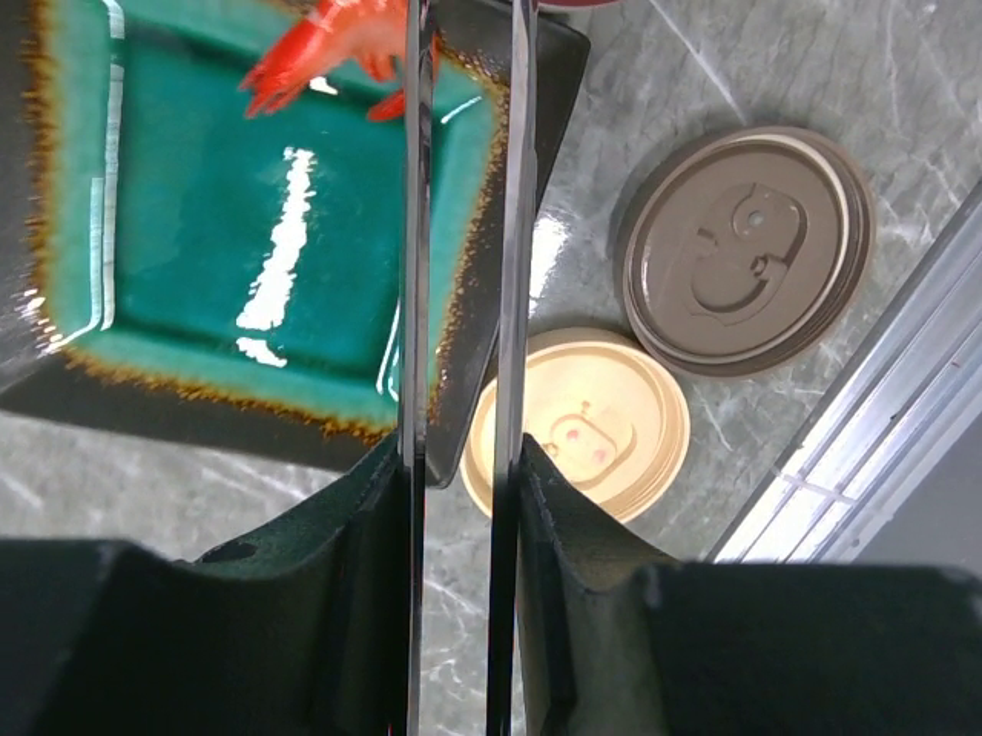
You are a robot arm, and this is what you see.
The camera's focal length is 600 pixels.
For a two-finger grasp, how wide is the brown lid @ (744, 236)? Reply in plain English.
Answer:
I'd put it at 11.6 cm.
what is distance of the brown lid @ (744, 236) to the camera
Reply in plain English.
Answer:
Maybe 27.5 cm.
